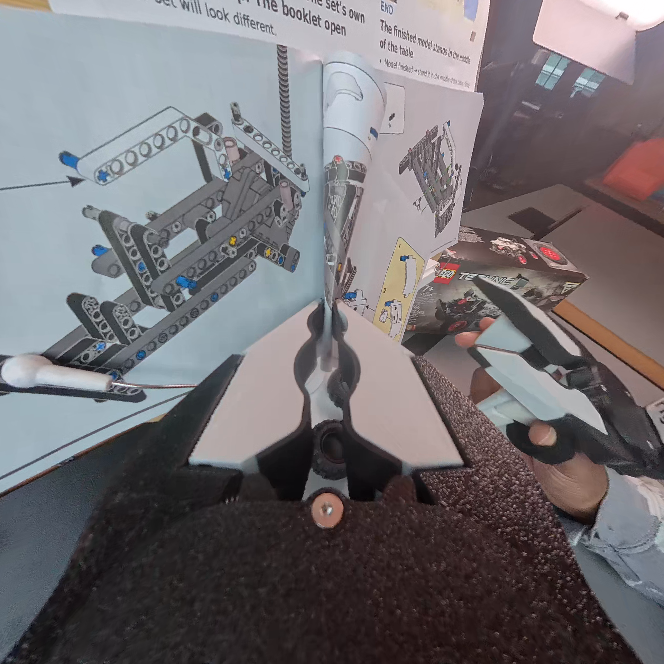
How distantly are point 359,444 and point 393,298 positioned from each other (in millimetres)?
158

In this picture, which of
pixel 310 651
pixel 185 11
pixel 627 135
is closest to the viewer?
pixel 310 651

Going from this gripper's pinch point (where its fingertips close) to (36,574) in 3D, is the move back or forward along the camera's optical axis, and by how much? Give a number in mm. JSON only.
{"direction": "forward", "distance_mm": 36}

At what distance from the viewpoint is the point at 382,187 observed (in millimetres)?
174

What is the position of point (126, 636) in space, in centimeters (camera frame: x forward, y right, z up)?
(3.8, -2.8, -4.2)

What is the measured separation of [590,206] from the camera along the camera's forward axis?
1.24 m

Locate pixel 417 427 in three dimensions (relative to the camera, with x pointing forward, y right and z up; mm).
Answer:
(72, 22, -25)

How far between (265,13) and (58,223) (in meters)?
0.11

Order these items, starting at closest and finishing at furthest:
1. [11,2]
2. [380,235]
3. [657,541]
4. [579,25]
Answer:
1. [11,2]
2. [380,235]
3. [657,541]
4. [579,25]

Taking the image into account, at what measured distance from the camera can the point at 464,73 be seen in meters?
0.22

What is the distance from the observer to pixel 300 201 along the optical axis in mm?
126

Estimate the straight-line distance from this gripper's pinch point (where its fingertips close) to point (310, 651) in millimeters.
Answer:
129

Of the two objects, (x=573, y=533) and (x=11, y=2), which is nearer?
(x=11, y=2)

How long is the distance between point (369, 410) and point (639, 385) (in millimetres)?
715

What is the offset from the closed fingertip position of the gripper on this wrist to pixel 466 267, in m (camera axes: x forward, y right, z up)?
(0.197, 0.169, 0.067)

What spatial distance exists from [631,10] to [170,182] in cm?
63.9

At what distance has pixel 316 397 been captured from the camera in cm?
32.5

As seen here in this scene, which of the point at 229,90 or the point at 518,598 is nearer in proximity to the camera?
the point at 518,598

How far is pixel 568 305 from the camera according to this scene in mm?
585

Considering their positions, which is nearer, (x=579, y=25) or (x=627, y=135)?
(x=579, y=25)

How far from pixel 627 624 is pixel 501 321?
0.32 meters

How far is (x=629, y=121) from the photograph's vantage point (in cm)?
301.3

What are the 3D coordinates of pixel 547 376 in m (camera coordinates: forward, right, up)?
(0.171, 0.132, -0.027)

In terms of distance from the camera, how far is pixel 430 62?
0.599ft

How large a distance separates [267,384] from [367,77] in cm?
14.0

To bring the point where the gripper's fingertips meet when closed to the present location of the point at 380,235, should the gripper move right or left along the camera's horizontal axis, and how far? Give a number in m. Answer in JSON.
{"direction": "right", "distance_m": 0.032}

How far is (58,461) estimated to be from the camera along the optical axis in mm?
104
